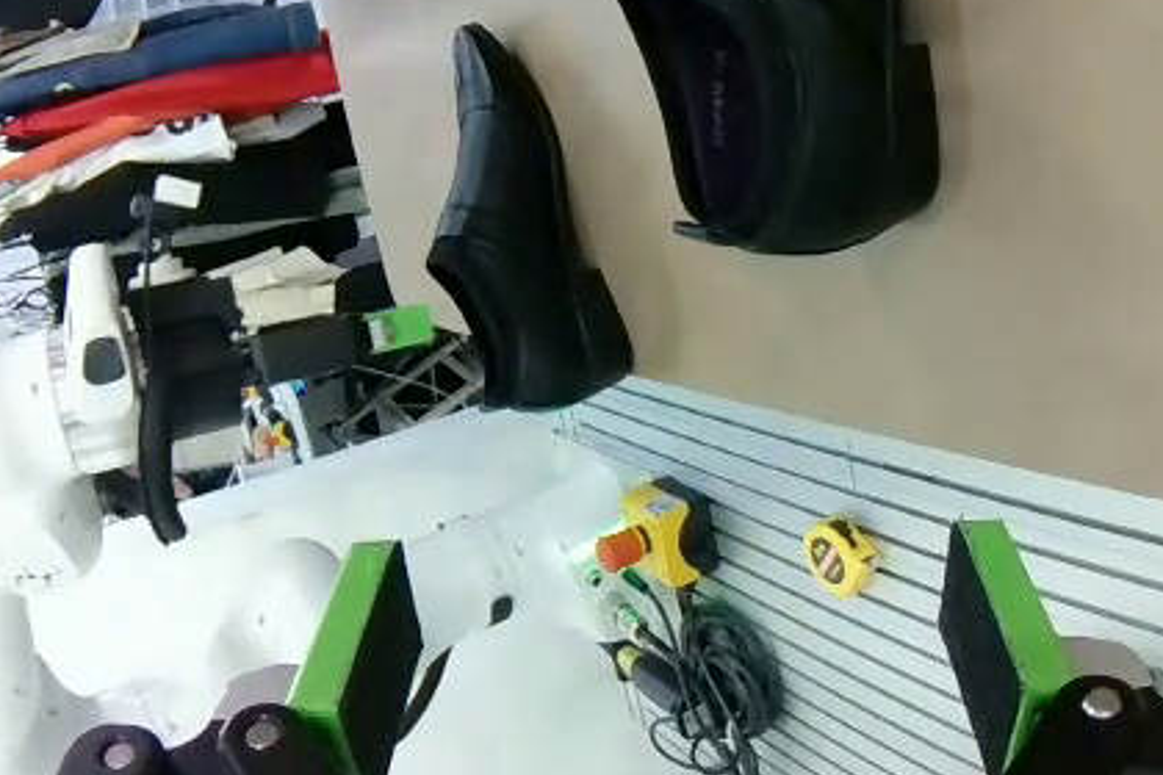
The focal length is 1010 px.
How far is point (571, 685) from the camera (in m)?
2.039
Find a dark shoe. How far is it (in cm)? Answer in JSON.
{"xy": [505, 258], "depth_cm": 62.8}
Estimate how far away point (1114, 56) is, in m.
0.312
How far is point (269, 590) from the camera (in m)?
0.900
